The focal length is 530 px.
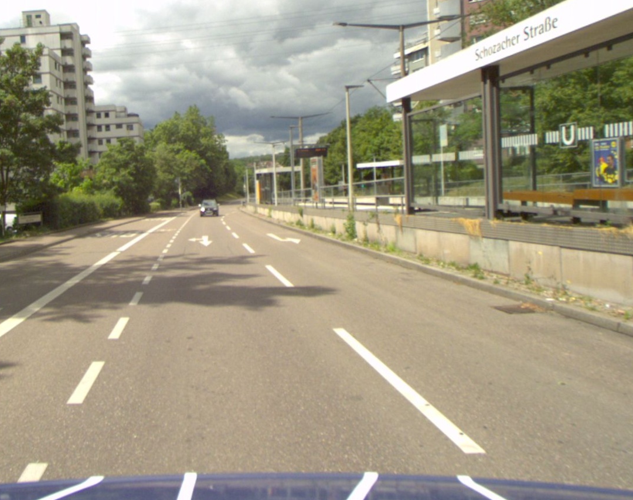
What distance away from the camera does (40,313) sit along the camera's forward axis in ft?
24.7

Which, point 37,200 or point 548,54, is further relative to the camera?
point 37,200

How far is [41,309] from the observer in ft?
25.6

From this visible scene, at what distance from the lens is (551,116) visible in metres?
37.1

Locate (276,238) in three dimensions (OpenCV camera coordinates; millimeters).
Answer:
(-1763, -449, 20946)

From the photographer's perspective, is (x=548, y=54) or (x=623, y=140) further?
(x=548, y=54)

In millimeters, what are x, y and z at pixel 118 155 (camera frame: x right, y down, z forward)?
(-18695, -8771, 46532)

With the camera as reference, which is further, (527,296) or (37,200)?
(37,200)

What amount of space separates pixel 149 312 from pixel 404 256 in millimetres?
7335

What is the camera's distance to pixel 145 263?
1350 cm

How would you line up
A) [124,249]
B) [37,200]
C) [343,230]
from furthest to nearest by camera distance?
[37,200], [343,230], [124,249]

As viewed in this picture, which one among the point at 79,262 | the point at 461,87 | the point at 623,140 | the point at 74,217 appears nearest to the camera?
the point at 623,140

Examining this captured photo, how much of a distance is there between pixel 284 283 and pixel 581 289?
4.60 m

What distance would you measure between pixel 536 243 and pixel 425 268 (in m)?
3.06

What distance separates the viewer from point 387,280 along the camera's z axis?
10.8 m

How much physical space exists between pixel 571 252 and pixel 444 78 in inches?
168

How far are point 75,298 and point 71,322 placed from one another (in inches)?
73.6

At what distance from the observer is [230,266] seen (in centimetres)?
1273

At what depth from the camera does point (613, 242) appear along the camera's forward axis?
7311 mm

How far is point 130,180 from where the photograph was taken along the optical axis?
45207mm

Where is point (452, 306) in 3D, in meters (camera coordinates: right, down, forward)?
(1.79, 0.78, 8.43)

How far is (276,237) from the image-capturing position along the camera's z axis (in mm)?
21303

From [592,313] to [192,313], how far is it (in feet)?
16.5
